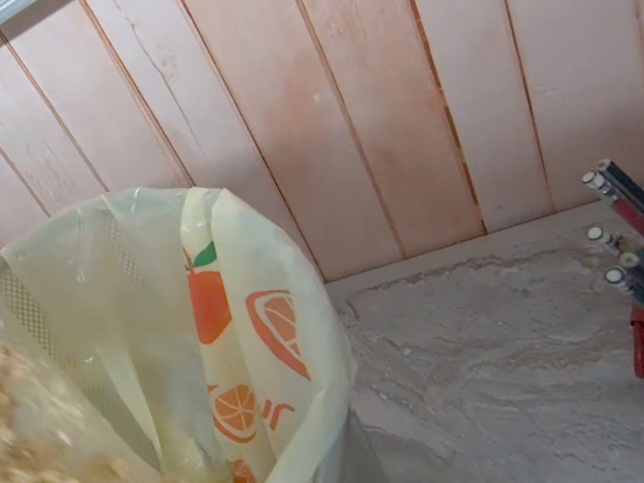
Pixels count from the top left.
Q1. depth of the spot at (602, 133)
Give it in cm.
A1. 59.7 centimeters.

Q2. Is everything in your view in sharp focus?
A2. No, the item at the lower left is blurry, and the rest of the picture is a little soft.

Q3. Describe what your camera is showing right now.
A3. A bin lined with a pale yellow bag printed with orange fruit stands on a grey marbled surface against a pinkish plank wall, with some pen-like sticks at the right edge.

Q4. please estimate depth for the yellowish bag located at (299, 471)
Give it in cm.
A4. 20.3 centimeters, roughly.

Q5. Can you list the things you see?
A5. Lined bin, printed plastic bag, blurry clear bag, pens or pencils, plank wall, marbled surface

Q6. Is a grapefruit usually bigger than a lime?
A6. Yes, a grapefruit is usually much bigger than a lime.

